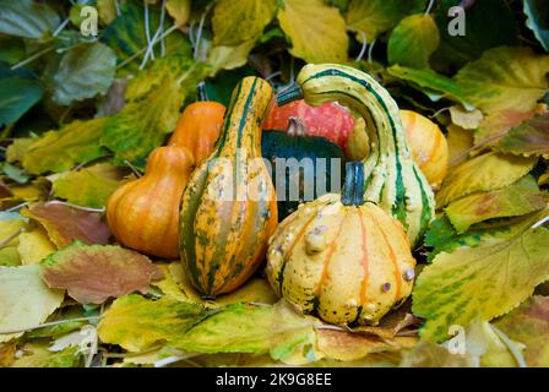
Need depth of the orange gourd at column 152, row 203 from the camera. Measure in cm. No need to be exact. Use a full sentence.
=> From the viewpoint of this photo, the orange gourd at column 152, row 203 is 74 cm away.
Tell me how far into the scene the green leaf at column 250, row 331 sits, measured from the camera. Measure in cm. No need to be exact. Use a full sentence.
=> The z-distance from the camera to the green leaf at column 250, row 331 is 63 cm.
Give the depth of pixel column 222, row 314 relative to the camera. Measure in cm. No need to be exact. Use a full sentence.
=> From the viewpoint of this photo, pixel column 222, row 314 is 65 cm away.
Give me the range from the camera to the green and white striped gourd at column 382, row 139. Measure in cm. No need to be exact. Use a full sentence.
=> In this image, the depth of the green and white striped gourd at column 382, row 139 is roughly 72 cm.
So how far away from us is the small yellow pumpkin at column 342, row 257 in this picture (cm)? No need to be exact. Use a full sentence.
=> The distance from the camera to the small yellow pumpkin at column 342, row 257 is 64 cm.
